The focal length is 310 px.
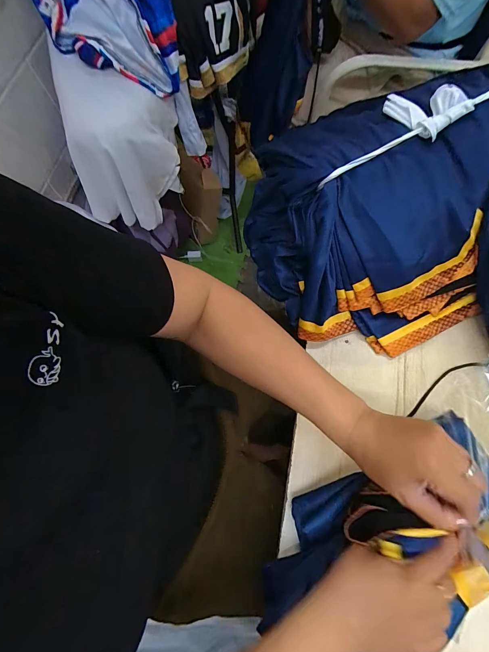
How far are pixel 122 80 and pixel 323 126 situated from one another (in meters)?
0.434

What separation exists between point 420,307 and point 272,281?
213mm

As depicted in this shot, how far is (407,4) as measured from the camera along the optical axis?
0.647m

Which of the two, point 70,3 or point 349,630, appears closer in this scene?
point 349,630

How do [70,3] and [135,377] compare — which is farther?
[70,3]

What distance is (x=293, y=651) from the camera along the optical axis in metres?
0.264

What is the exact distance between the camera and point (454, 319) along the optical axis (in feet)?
1.469

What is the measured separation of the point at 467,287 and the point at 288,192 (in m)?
0.284

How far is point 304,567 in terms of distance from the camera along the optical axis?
35.5cm

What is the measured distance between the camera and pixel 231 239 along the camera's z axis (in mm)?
1258

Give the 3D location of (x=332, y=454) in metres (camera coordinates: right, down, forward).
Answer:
(0.117, 0.168, 0.414)

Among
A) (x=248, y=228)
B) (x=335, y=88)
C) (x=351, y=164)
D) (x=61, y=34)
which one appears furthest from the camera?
(x=335, y=88)

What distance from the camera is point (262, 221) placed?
0.483 m

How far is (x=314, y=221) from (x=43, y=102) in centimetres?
93.2

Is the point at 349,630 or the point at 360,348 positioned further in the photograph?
the point at 360,348

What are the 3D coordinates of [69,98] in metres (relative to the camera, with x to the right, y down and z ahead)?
(-0.361, -0.471, 0.640)

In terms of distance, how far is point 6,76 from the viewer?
0.826 metres

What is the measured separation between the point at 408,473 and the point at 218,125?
1.199 metres

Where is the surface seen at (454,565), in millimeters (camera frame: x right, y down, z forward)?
(194, 221, 292)

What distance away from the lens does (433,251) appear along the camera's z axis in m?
0.394

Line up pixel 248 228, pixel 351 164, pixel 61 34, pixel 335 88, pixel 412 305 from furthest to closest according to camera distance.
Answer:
pixel 335 88
pixel 61 34
pixel 248 228
pixel 412 305
pixel 351 164

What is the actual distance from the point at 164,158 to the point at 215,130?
21.75 inches

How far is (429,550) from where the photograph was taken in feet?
0.939
